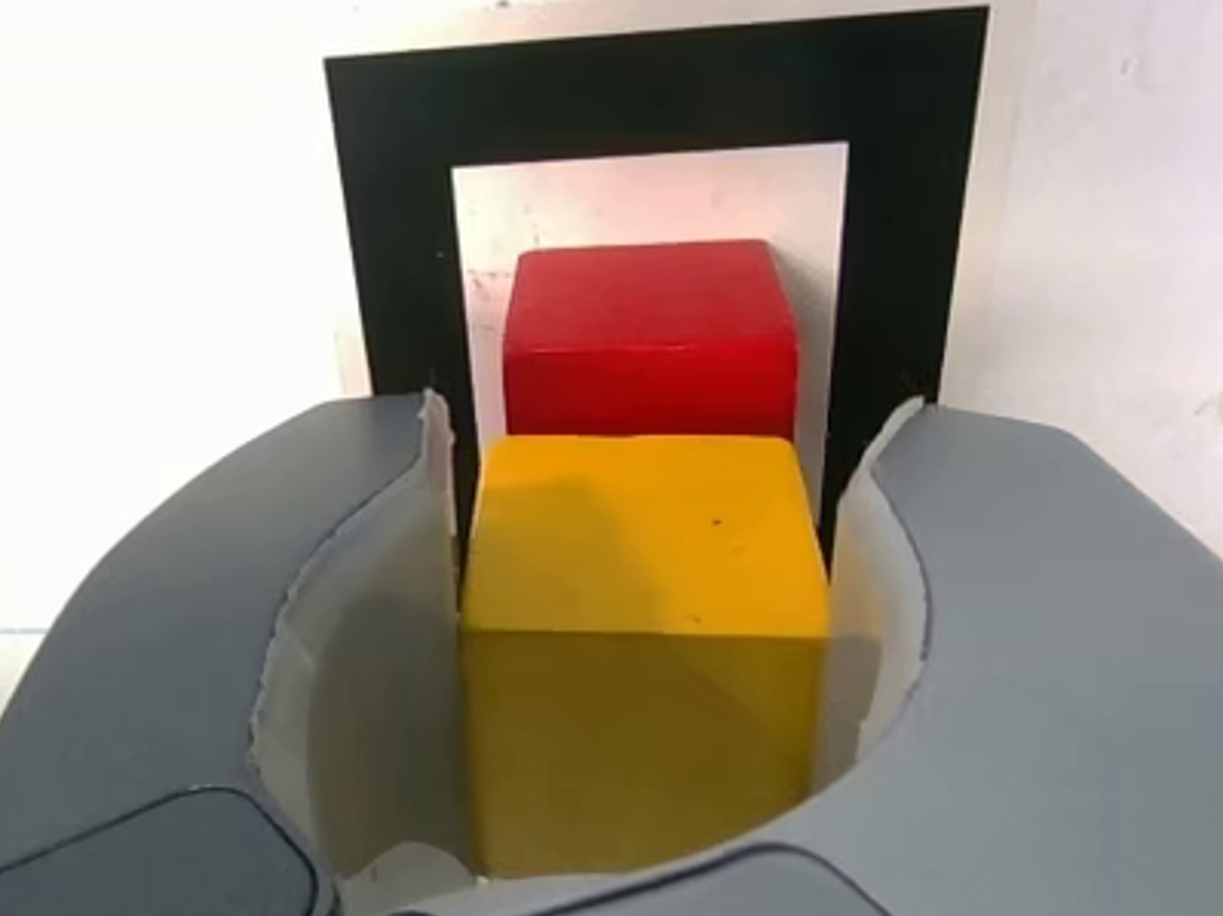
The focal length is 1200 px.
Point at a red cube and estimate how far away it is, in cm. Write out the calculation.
Position in the image: (645, 338)
Opposite edges: (507, 340), (795, 340)
Size in the image = 795 - 507 = 288 px
Real size ~ 3.9 cm
Depth = focal length * real size / size in the image = 1200 * 3.9 / 288 = 16.2 cm
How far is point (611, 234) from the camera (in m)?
0.193
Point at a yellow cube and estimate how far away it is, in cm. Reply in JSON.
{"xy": [645, 589], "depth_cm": 13.0}
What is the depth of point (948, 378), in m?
0.200
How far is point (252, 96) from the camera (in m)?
0.187
